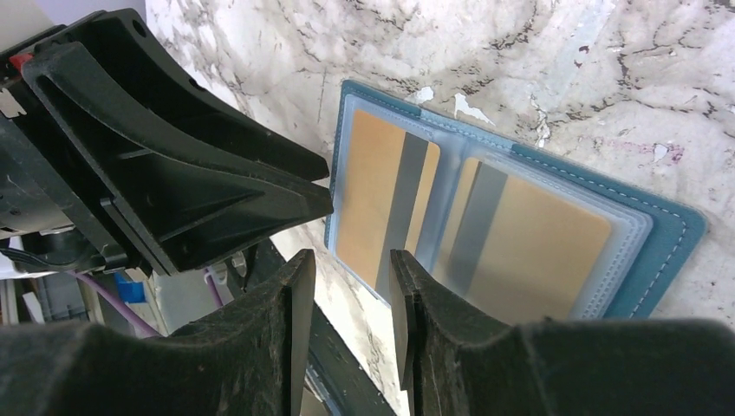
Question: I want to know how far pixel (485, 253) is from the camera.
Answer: 14.2 cm

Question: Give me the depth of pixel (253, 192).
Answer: 17.1 cm

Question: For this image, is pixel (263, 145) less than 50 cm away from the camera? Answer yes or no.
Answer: yes

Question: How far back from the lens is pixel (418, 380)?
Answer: 8.3 cm

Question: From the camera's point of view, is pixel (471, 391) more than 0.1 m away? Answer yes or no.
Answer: no

